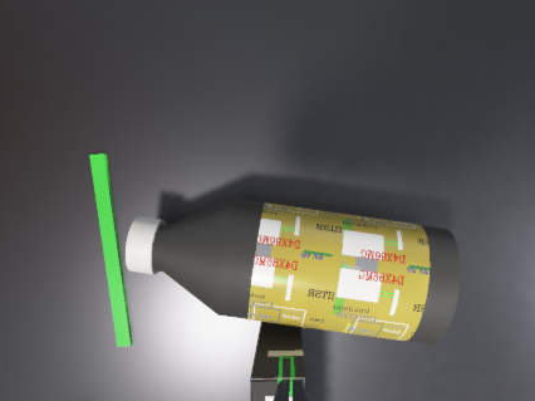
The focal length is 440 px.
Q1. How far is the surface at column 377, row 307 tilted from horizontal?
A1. 16°

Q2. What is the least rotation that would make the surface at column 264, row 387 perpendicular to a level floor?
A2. 88°

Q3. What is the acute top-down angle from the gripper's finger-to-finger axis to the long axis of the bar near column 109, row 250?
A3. 86°

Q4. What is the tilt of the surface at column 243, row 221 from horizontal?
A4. 46°

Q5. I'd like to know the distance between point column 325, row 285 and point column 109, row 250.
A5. 14.1 cm

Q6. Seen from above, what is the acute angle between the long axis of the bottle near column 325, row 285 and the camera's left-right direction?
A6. 8°

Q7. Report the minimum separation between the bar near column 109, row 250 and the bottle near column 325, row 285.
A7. 2.5 cm

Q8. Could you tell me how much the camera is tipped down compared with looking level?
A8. 86°

